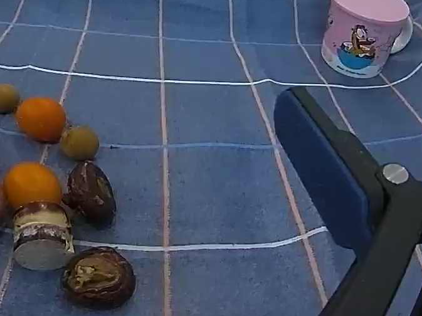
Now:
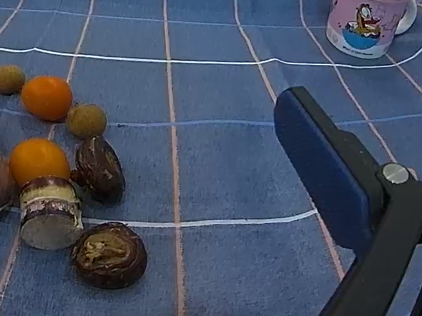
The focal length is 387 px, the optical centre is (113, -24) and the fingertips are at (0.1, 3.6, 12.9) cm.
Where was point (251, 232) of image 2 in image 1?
[237, 257]
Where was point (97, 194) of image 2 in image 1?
[88, 218]
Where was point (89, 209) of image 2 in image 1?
[81, 232]
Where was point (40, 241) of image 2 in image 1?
[32, 263]
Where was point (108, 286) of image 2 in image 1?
[97, 308]
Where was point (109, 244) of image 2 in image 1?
[99, 268]
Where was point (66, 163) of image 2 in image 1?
[58, 188]
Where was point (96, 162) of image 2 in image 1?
[88, 188]
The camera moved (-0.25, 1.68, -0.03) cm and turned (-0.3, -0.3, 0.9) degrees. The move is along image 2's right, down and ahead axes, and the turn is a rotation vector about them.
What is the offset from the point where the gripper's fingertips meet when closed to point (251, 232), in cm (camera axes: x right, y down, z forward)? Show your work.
Match in image 1: (237, 257)
Lens distortion: too large to triangulate
Depth by eye ≈ 17.5 cm
Right of the camera ≈ 7.8 cm
Down from the camera ≈ 14.6 cm
From the fingertips = (right, down, depth) - fingertips = (7.8, 14.6, 17.5) - (0.1, 3.6, 12.9) = (7.7, 11.0, 4.6) cm
Between the fingers? no
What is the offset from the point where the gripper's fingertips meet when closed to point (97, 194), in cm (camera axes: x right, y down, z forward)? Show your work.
Match in image 1: (88, 218)
Lens distortion: too large to triangulate
Depth by eye ≈ 19.3 cm
Right of the camera ≈ -0.9 cm
Down from the camera ≈ 12.3 cm
From the fingertips = (right, down, depth) - fingertips = (-0.9, 12.3, 19.3) - (0.1, 3.6, 12.9) = (-1.0, 8.7, 6.4) cm
Between the fingers? no
